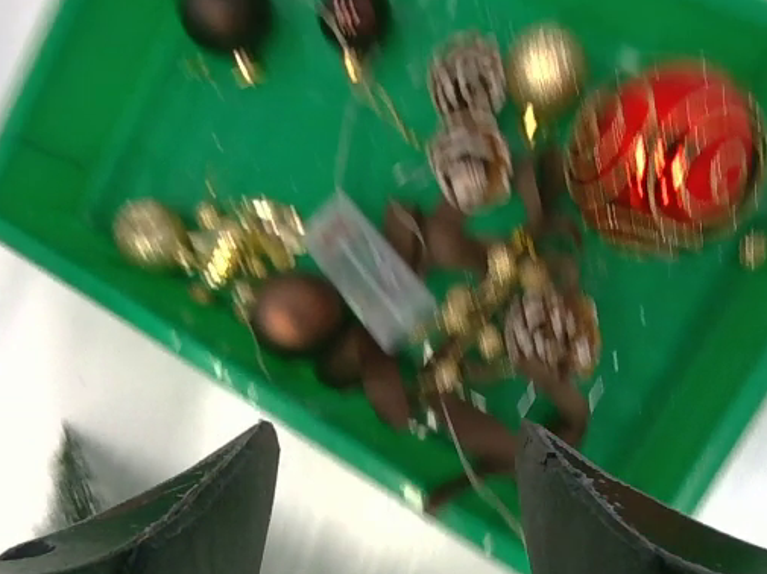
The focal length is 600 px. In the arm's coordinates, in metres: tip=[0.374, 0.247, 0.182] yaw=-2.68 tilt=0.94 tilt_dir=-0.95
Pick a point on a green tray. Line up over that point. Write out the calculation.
Green tray: at (113, 123)
Where the gripper would land: (454, 415)
Error right in the picture ~ -0.202 m
Error up in the picture ~ 0.163 m
Picture right, in the arm's axes = (cos(yaw), sin(yaw)) = (cos(-2.68), sin(-2.68)) = (-0.895, -0.445)
Picture up, in the arm's axes = (-sin(yaw), cos(yaw)) = (0.445, -0.895)
Move = error right * picture right + error up * picture up = -0.202 * (-0.895, -0.445) + 0.163 * (0.445, -0.895) = (0.253, -0.056) m
Target = tip + move = (0.374, 0.247) + (0.253, -0.056) = (0.627, 0.191) m
Distance to move = sqrt(0.253**2 + (-0.056)**2) = 0.259 m
Lined up to begin with (within 0.02 m)? 0.259 >= 0.02, so no
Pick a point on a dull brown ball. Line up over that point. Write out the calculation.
Dull brown ball: at (298, 313)
Where the gripper would land: (454, 415)
Error right in the picture ~ -0.075 m
Error up in the picture ~ 0.047 m
Picture right, in the arm's axes = (cos(yaw), sin(yaw)) = (cos(-2.68), sin(-2.68)) = (-0.895, -0.445)
Picture up, in the arm's axes = (-sin(yaw), cos(yaw)) = (0.445, -0.895)
Move = error right * picture right + error up * picture up = -0.075 * (-0.895, -0.445) + 0.047 * (0.445, -0.895) = (0.088, -0.009) m
Target = tip + move = (0.374, 0.247) + (0.088, -0.009) = (0.462, 0.238) m
Distance to move = sqrt(0.088**2 + (-0.009)**2) = 0.088 m
Lined up to begin with (within 0.02 m)? 0.088 >= 0.02, so no
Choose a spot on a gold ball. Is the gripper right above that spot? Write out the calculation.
Gold ball: at (544, 63)
Where the gripper would land: (454, 415)
Error right in the picture ~ 0.040 m
Error up in the picture ~ 0.158 m
Picture right, in the arm's axes = (cos(yaw), sin(yaw)) = (cos(-2.68), sin(-2.68)) = (-0.895, -0.445)
Picture up, in the arm's axes = (-sin(yaw), cos(yaw)) = (0.445, -0.895)
Move = error right * picture right + error up * picture up = 0.040 * (-0.895, -0.445) + 0.158 * (0.445, -0.895) = (0.035, -0.159) m
Target = tip + move = (0.374, 0.247) + (0.035, -0.159) = (0.409, 0.088) m
Distance to move = sqrt(0.035**2 + (-0.159)**2) = 0.163 m
Lined up (within 0.02 m)? 0.163 >= 0.02, so no
